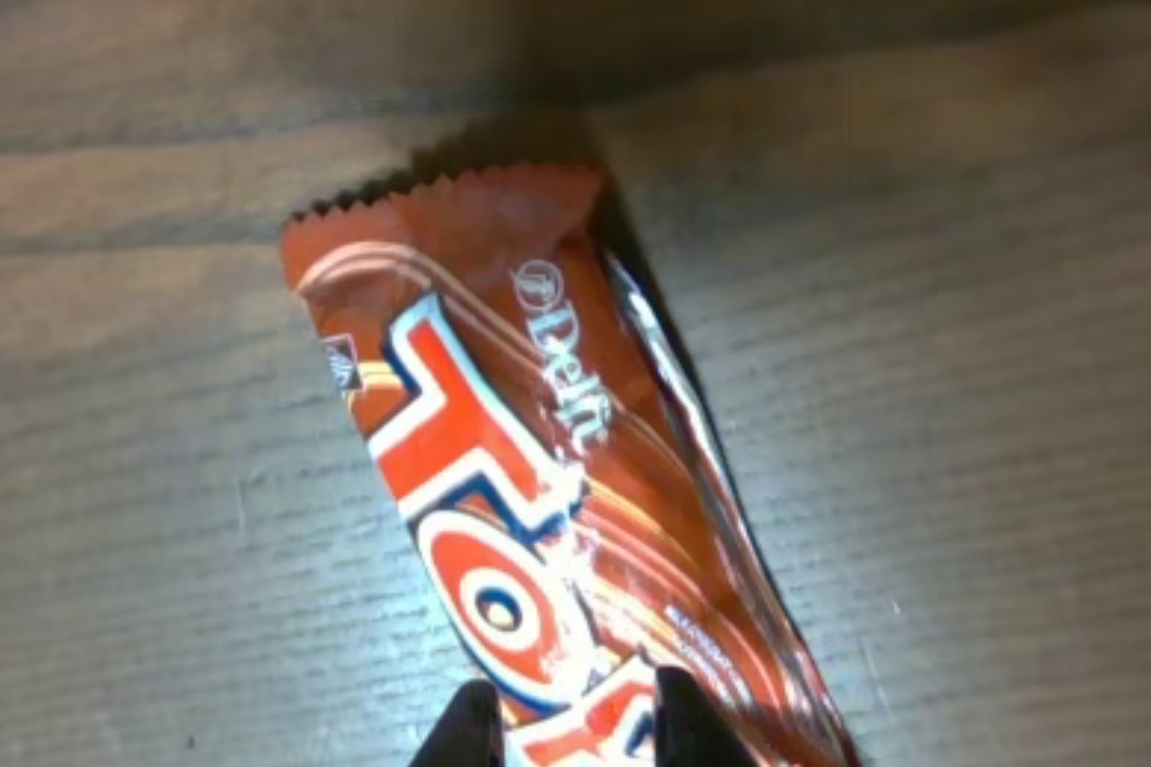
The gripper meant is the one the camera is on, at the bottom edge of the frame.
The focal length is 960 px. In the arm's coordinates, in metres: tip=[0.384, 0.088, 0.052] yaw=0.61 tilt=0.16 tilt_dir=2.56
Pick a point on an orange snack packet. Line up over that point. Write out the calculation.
Orange snack packet: at (506, 367)
Spot straight below the gripper: (571, 572)
Offset right in the image ~ -0.010 m
Offset up in the image ~ 0.029 m
Image right, in the arm's axes = (cos(yaw), sin(yaw)) = (cos(0.61), sin(0.61)) = (0.820, 0.573)
Image up, in the arm's axes = (-sin(yaw), cos(yaw)) = (-0.573, 0.820)
Move = offset right * image right + offset up * image up = -0.010 * (0.820, 0.573) + 0.029 * (-0.573, 0.820) = (-0.025, 0.018) m
New position = tip + move = (0.384, 0.088) + (-0.025, 0.018) = (0.359, 0.106) m
Distance to move = sqrt((-0.025)**2 + 0.018**2) = 0.031 m
Lined up before moving (within 0.02 m)? 0.031 >= 0.02, so no
